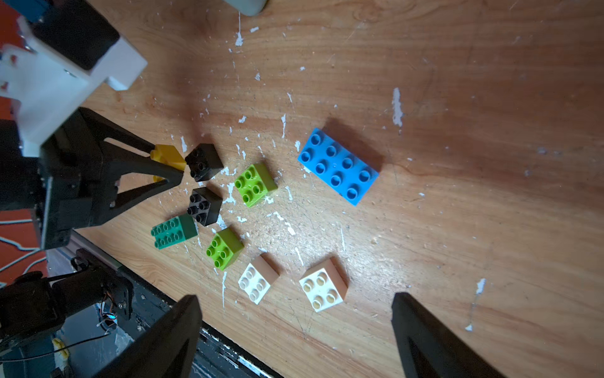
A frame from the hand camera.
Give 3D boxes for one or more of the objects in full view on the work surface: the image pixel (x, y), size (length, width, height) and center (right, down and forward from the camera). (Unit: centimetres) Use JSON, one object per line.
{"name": "white toy brick", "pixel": [322, 284], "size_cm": [3.4, 3.3, 2.3], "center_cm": [2.1, 8.4, 20.5]}
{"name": "lime green toy brick", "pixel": [256, 181], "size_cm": [3.3, 3.1, 2.4], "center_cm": [-4.8, -0.4, 22.2]}
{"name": "white toy brick", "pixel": [258, 277], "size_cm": [3.2, 3.1, 2.3], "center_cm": [-4.7, 9.2, 23.7]}
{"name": "lime green toy brick", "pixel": [225, 247], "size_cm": [3.4, 3.3, 2.4], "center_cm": [-9.1, 6.7, 25.3]}

